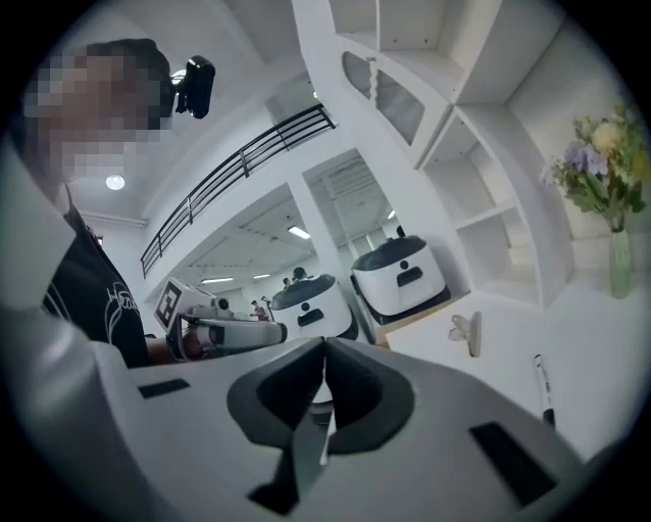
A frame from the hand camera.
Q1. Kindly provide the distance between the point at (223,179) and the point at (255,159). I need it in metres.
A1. 0.70

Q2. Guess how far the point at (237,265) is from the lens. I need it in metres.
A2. 4.50

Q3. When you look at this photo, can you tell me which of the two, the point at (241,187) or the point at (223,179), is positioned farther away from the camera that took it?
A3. point at (223,179)

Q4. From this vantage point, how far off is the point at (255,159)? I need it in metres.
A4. 2.22

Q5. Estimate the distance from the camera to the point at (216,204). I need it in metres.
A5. 2.08

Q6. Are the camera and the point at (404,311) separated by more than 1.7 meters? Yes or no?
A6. No.

